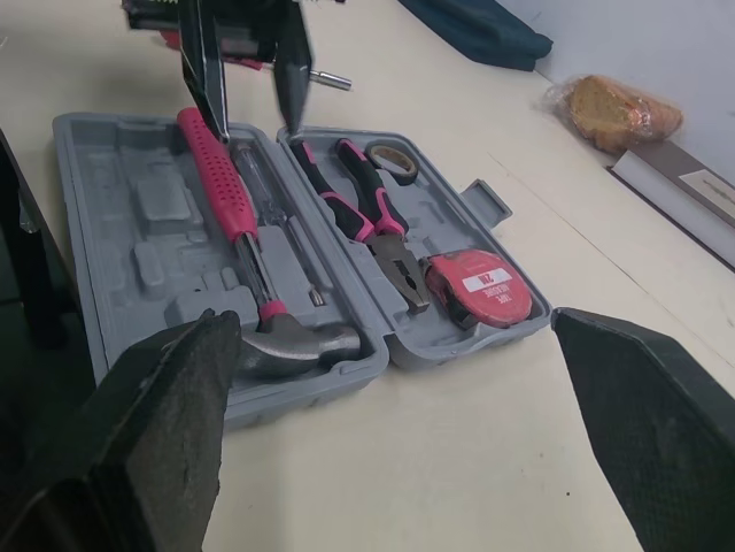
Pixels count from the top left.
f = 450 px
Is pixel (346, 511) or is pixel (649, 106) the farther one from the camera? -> pixel (649, 106)
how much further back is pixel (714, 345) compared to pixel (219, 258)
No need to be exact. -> 16cm
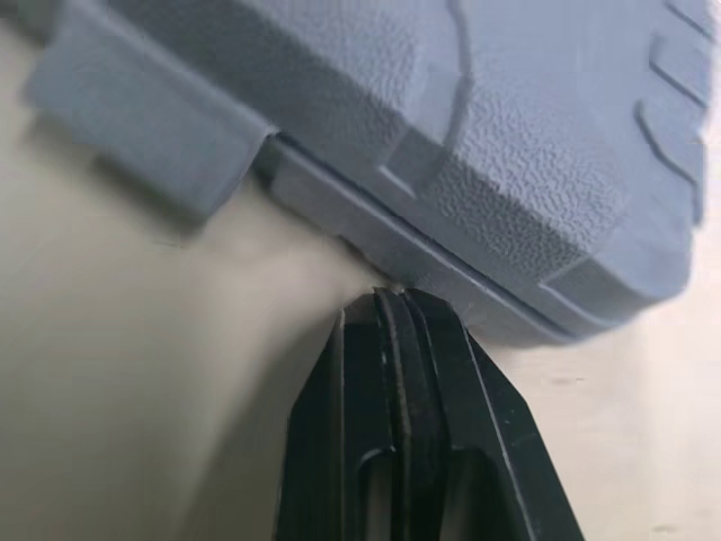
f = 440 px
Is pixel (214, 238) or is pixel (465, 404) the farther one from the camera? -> pixel (214, 238)
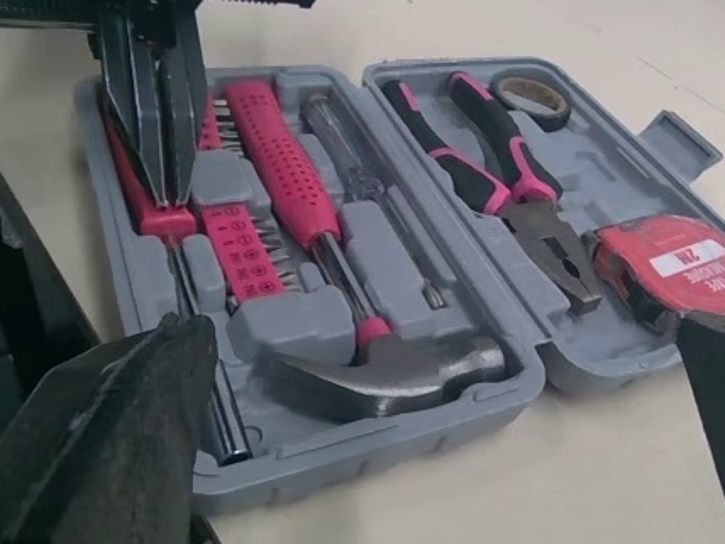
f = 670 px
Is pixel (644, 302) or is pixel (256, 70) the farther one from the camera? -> pixel (256, 70)
